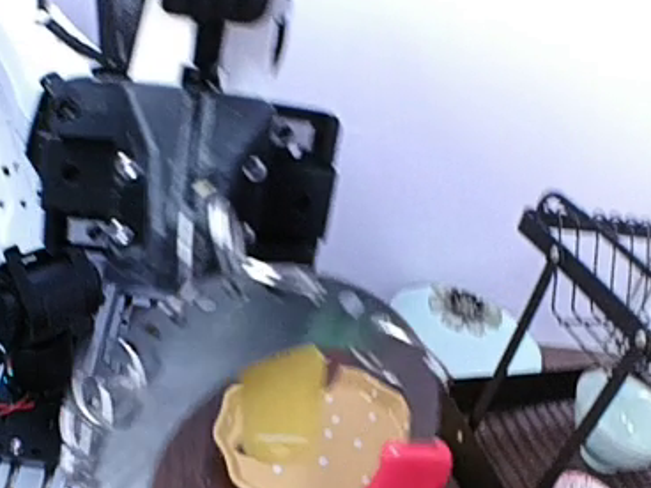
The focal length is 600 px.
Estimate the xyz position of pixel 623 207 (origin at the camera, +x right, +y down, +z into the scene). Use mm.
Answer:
(408, -57, 758)

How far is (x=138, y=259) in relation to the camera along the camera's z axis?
16.7 centimetres

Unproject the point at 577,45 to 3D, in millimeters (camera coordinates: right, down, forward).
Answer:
(297, -234, 639)

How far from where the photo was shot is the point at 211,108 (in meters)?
0.170

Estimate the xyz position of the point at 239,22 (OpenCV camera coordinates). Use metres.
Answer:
(-0.025, -0.069, 0.178)

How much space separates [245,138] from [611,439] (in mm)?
498

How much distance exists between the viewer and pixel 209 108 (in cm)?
17.0

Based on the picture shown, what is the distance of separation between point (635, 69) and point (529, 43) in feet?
0.513

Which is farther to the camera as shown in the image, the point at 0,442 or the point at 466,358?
the point at 466,358

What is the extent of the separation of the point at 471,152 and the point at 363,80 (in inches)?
6.15

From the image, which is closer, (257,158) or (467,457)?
(257,158)

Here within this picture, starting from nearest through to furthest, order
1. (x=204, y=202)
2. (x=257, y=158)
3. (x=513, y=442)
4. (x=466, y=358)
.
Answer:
(x=204, y=202)
(x=257, y=158)
(x=513, y=442)
(x=466, y=358)

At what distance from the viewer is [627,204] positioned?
29.74 inches

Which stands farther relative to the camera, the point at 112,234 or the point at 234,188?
the point at 112,234

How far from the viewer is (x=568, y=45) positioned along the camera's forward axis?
63.9 centimetres

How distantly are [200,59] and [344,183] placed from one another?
49.4 centimetres

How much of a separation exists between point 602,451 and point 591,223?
254 millimetres

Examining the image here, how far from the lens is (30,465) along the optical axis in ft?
1.368

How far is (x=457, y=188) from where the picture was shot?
70.9 cm

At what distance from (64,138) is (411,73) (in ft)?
1.673

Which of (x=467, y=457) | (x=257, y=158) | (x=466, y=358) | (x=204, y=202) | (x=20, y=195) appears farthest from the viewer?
(x=466, y=358)

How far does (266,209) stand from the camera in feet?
0.689

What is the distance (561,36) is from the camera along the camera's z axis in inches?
24.91
